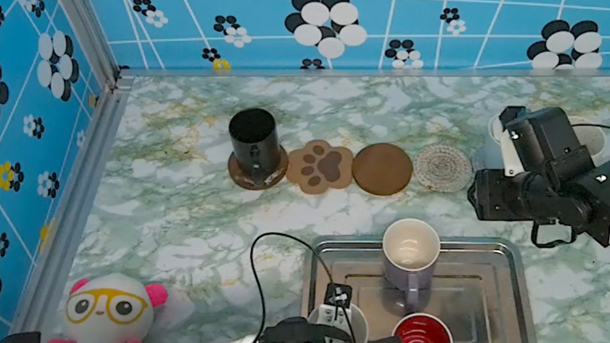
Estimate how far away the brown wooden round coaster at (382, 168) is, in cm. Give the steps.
Actual span ≈ 10.9 cm
Opposite edges: (353, 168), (412, 168)
Span in pixels = 412 - 353 = 59 px
Focal length ≈ 590 px
Distance from the camera = focal length * actual span / span in pixels = 590 * 10.9 / 59 = 109.0 cm
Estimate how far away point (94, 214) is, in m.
1.019
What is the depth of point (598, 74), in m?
1.249
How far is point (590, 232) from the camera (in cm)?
59.6
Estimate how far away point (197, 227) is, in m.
1.007
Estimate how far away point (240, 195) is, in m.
1.045
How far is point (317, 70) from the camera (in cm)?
127.3
